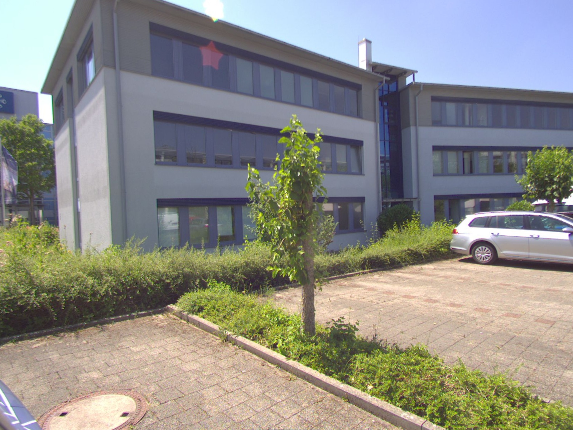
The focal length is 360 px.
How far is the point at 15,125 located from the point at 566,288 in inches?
1547

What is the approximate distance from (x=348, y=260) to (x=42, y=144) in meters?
32.8

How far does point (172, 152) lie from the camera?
13.9 metres

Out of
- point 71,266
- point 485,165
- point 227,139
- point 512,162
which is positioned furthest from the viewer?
point 512,162

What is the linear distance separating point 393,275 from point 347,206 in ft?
39.2

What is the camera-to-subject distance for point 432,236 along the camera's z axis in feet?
38.0

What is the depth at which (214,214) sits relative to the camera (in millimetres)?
14875

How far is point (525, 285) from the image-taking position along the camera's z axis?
23.5 ft

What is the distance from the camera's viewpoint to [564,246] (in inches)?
343

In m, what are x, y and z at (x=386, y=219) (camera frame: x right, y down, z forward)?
(5.38, 0.21, 19.34)

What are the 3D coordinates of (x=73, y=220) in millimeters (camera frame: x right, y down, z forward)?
(-10858, 294, 18134)

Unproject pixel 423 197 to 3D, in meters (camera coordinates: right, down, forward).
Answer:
(8.97, -1.12, 23.40)

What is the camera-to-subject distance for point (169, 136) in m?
13.9

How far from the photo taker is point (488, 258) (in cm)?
1004

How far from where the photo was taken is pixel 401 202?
20009mm

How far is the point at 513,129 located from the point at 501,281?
22.4 m

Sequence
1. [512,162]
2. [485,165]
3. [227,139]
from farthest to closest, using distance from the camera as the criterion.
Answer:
[512,162]
[485,165]
[227,139]

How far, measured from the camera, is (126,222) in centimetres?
1250

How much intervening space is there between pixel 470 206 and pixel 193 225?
1946cm

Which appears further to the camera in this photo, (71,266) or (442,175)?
(442,175)

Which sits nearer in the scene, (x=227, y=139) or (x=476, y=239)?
(x=476, y=239)

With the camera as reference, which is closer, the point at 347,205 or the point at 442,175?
the point at 347,205

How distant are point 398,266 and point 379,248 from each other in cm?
68
